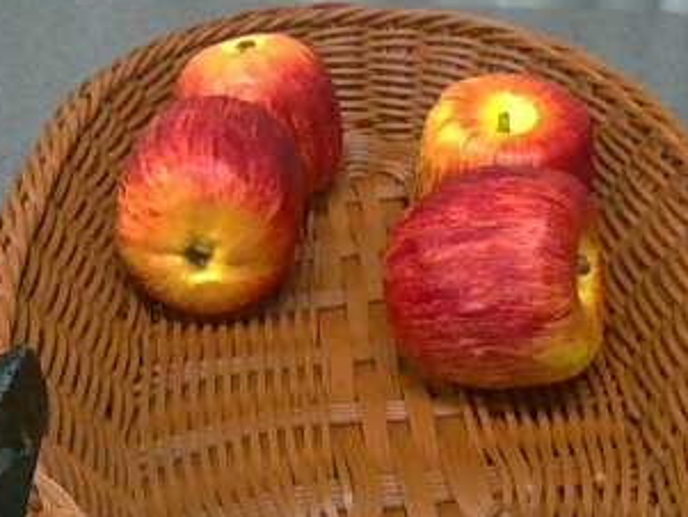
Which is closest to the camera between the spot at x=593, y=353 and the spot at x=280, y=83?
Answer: spot at x=593, y=353
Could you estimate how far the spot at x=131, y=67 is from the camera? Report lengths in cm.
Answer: 37.7
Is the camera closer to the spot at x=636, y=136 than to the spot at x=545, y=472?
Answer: no
